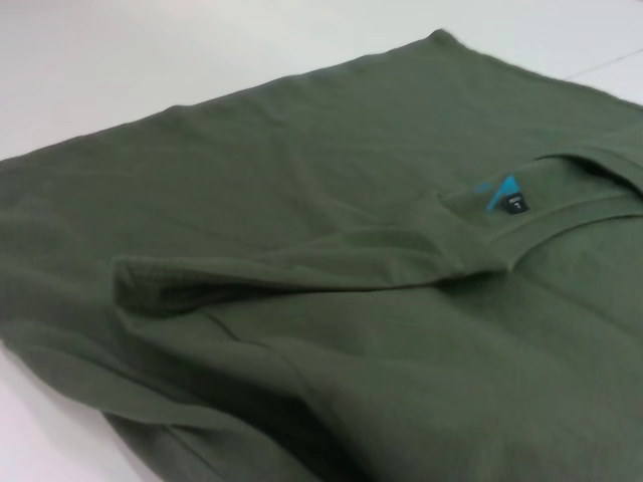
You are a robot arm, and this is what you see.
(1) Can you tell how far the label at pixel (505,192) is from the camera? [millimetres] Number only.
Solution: 407
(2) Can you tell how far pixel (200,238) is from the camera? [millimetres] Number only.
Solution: 365
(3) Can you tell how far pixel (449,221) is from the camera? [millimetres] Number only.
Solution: 377
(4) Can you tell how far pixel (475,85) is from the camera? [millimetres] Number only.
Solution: 557
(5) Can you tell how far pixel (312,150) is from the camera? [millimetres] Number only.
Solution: 450
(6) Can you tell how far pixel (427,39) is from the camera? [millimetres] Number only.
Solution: 655
